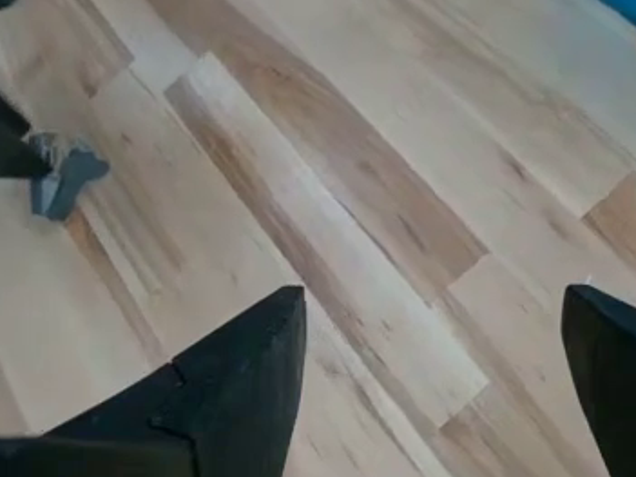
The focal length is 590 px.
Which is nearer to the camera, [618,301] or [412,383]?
[618,301]

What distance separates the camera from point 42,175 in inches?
15.47

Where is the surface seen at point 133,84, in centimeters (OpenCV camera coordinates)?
(-12.7, -10.8, 42.0)

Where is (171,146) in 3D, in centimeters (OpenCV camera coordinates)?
(-9.4, -6.1, 39.3)

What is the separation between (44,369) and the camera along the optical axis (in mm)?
382

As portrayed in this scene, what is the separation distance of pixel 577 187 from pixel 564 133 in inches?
1.25

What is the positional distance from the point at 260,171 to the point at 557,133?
0.176m

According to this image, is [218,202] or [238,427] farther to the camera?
[218,202]

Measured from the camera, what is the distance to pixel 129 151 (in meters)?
0.405

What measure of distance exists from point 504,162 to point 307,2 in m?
0.176

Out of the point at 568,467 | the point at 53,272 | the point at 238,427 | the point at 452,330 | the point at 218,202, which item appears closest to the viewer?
the point at 238,427

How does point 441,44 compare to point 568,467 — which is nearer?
point 568,467

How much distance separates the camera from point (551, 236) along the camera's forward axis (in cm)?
28.9

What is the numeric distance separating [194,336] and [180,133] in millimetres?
134

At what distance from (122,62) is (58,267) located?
0.149 metres

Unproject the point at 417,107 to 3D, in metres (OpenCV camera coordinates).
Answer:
(0.059, -0.076, 0.335)

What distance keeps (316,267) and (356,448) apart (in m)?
0.097

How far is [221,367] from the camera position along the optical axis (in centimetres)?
7.5

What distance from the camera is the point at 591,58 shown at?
30.4 centimetres

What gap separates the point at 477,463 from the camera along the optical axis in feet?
0.905

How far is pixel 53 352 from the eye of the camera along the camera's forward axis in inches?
15.10

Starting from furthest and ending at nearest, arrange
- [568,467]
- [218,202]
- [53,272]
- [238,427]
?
[53,272]
[218,202]
[568,467]
[238,427]

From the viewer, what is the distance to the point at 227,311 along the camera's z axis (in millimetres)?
346
